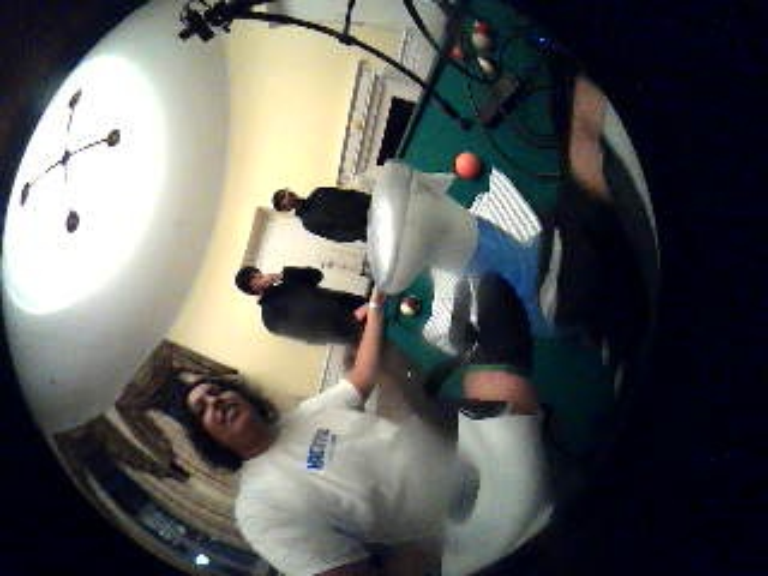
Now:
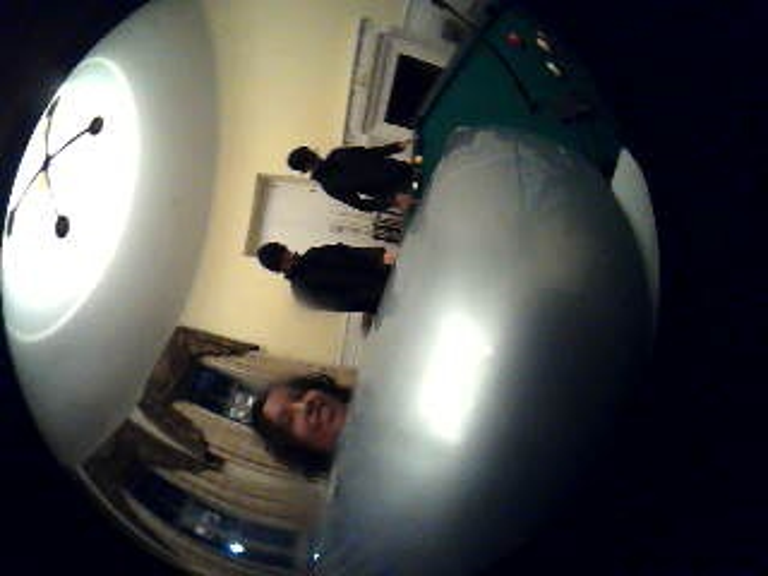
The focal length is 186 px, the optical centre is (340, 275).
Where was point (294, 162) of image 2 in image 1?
[275, 201]
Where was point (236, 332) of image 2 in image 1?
[217, 353]
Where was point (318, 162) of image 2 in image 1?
[300, 200]
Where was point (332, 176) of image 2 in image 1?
[313, 213]
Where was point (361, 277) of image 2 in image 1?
[325, 306]
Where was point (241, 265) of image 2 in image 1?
[231, 292]
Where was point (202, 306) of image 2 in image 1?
[190, 323]
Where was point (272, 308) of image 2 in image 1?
[255, 335]
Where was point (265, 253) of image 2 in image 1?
[242, 275]
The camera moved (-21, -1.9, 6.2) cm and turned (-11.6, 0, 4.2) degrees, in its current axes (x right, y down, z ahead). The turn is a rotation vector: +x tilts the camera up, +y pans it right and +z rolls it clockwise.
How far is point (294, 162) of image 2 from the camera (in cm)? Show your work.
In image 1: (275, 201)
Lens distortion: too large to triangulate
Estimated depth ≈ 113.9 cm
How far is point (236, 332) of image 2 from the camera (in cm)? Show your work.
In image 1: (217, 353)
Lens distortion: too large to triangulate
Estimated depth ≈ 248.9 cm
